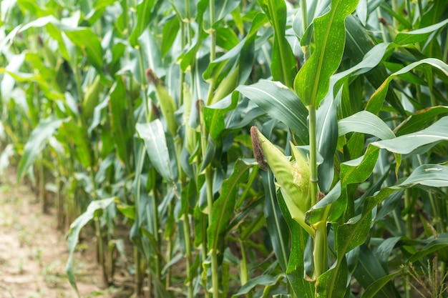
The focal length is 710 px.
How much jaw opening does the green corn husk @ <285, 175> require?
0.07m
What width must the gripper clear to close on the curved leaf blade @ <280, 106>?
0.07m
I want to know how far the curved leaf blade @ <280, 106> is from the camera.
1.46m
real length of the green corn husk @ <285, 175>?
0.24m
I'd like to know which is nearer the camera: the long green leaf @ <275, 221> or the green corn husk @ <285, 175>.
the green corn husk
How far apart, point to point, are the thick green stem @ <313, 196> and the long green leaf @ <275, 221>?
0.29m
